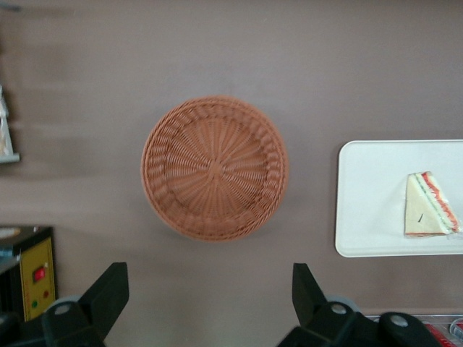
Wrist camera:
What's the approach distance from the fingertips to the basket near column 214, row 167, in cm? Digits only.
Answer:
44.2
